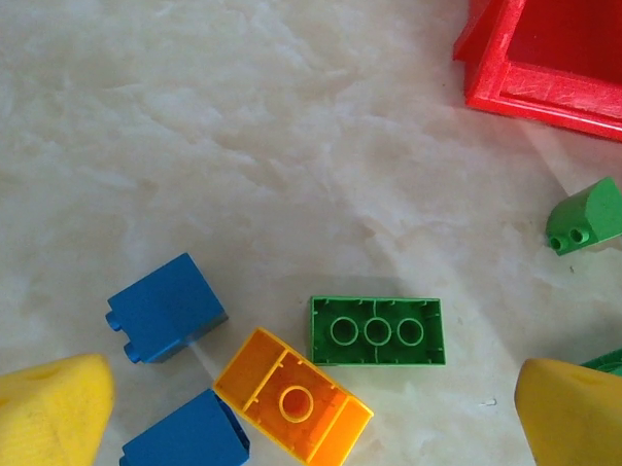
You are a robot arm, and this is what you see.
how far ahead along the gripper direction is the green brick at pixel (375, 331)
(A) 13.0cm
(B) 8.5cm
B

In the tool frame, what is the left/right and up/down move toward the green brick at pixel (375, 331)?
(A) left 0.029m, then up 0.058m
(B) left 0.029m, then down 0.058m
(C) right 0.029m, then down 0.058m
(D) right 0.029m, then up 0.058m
C

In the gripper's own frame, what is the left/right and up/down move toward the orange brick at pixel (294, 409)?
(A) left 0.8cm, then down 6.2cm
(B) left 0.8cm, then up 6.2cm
A

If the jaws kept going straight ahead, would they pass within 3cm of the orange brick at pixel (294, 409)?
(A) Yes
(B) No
B

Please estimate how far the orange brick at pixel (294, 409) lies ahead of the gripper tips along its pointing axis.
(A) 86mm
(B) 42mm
B

